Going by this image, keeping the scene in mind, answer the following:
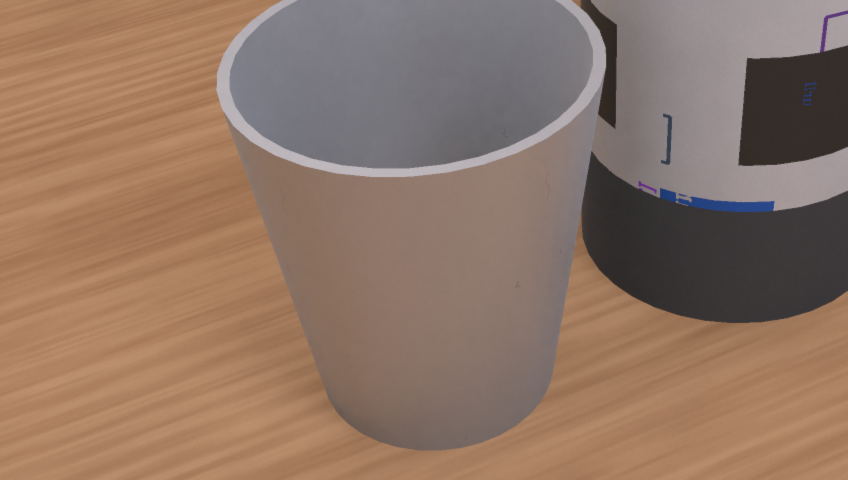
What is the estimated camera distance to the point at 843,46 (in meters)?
0.354

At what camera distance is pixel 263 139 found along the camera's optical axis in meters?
0.320

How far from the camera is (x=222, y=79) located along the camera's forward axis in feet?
1.115

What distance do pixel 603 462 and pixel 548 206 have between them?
79mm

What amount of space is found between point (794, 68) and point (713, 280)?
0.232ft

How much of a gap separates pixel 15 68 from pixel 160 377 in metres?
0.187

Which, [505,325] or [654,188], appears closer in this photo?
[505,325]

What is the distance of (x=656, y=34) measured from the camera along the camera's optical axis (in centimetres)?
36.0

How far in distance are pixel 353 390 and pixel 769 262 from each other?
119 mm

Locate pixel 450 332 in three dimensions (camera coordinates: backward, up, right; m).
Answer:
(-0.344, -0.022, 0.006)

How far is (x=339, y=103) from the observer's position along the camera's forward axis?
386 millimetres

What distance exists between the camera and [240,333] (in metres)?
0.420

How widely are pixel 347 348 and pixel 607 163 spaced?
9.5 centimetres

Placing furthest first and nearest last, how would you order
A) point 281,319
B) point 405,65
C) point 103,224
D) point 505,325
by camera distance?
point 103,224
point 281,319
point 405,65
point 505,325

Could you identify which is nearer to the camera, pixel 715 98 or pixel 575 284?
pixel 715 98

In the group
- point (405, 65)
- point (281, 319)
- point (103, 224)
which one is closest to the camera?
point (405, 65)

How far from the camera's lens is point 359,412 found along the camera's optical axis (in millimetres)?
378

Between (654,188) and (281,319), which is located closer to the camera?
(654,188)

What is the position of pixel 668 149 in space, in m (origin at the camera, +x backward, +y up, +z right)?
(-0.379, 0.024, 0.064)

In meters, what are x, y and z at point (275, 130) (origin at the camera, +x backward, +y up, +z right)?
(-0.369, 0.028, -0.038)

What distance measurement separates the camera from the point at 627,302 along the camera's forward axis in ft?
1.372

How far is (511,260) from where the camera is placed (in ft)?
1.094

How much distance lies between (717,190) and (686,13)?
5.3 cm
